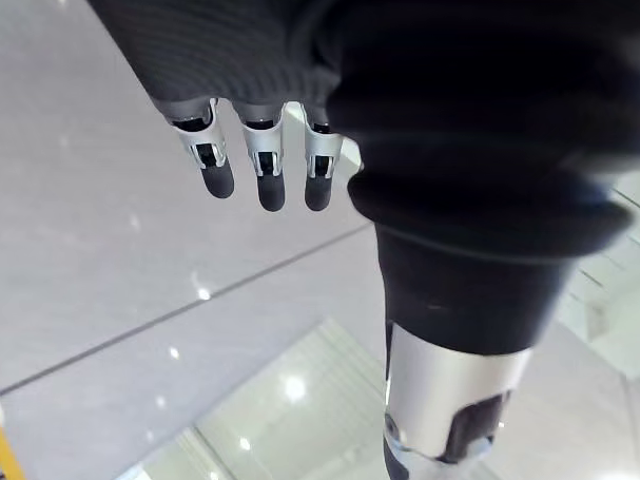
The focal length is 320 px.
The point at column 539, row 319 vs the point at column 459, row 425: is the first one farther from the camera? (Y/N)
N
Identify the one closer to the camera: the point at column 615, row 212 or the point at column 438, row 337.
point at column 615, row 212
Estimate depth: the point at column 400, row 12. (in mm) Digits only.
47
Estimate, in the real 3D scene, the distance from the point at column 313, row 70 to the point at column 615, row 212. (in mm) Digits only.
57
